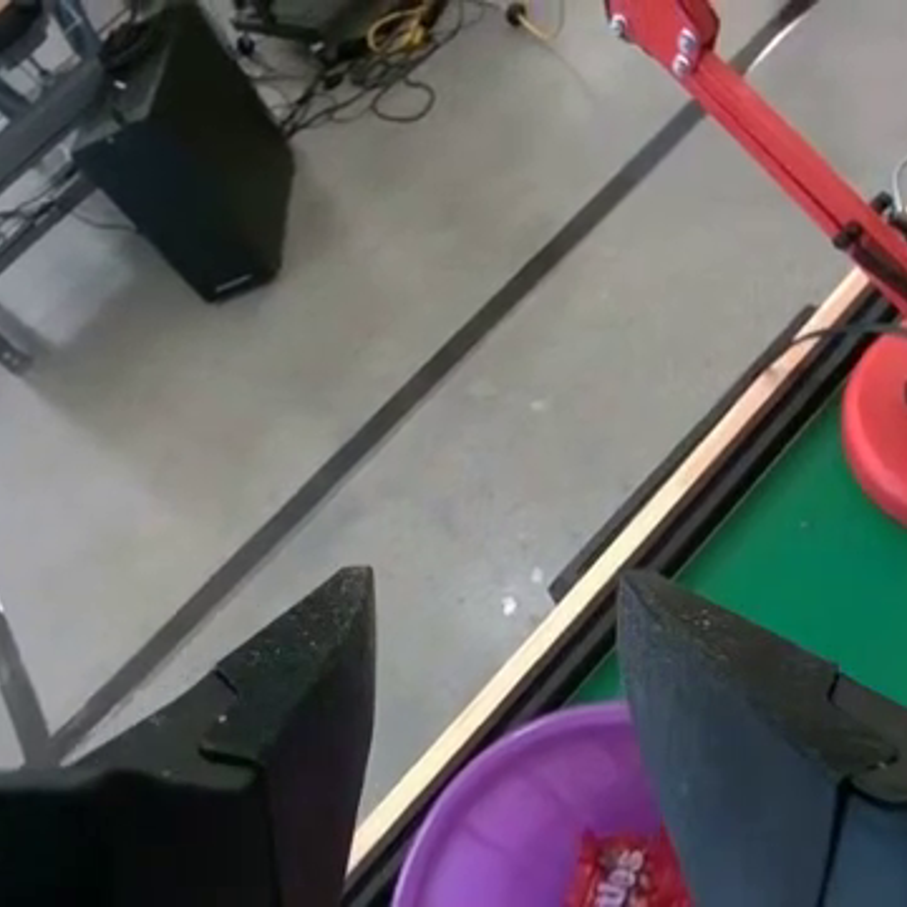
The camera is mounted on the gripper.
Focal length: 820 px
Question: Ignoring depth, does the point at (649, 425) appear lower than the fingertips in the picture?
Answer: no

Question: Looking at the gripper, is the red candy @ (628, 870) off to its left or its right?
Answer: right

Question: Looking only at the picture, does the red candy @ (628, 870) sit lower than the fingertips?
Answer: yes

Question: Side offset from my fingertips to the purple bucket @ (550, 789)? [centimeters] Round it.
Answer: right: 4

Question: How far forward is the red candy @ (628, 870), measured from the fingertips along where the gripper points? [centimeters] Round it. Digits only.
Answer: 17

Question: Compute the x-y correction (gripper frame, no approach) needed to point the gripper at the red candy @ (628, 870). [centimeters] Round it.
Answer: right: 8 and down: 23

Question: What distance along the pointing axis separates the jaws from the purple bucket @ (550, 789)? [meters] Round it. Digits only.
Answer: 0.16

